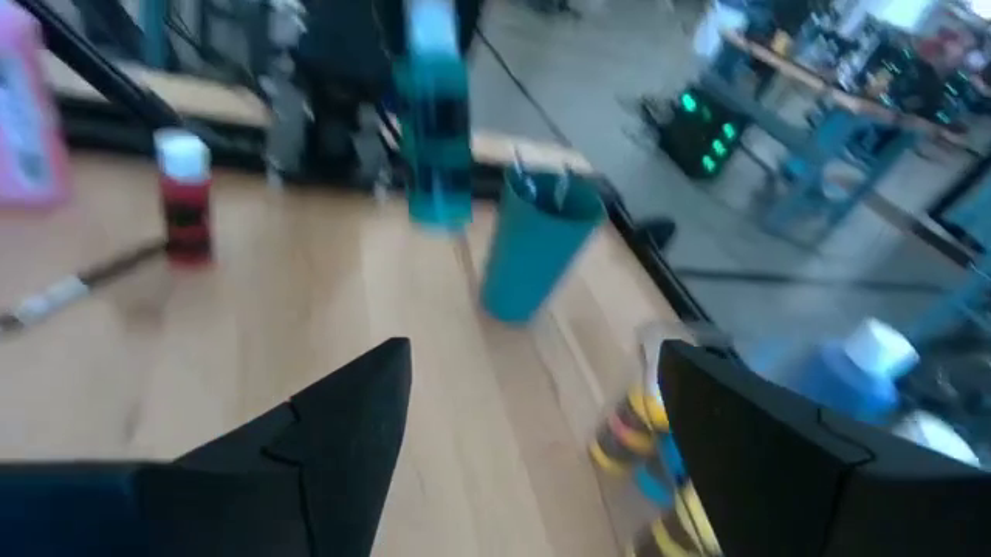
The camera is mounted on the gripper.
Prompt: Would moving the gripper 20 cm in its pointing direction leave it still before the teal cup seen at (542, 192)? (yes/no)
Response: Yes.

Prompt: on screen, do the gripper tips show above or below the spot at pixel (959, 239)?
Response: Below.

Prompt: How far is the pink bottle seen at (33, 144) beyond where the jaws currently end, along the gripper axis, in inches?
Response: Approximately 10.9 in.

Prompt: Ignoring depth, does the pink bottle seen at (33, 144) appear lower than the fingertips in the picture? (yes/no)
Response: No.

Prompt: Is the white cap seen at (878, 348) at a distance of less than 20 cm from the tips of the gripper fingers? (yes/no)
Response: No.

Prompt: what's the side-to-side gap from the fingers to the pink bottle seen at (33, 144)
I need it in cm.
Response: Left 34.6 cm.

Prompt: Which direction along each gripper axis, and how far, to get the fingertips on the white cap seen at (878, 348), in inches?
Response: Right 8.7 in, down 3.6 in, forward 6.6 in.

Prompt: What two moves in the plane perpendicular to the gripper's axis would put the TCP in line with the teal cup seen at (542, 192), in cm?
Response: Right 3.1 cm, down 3.1 cm.

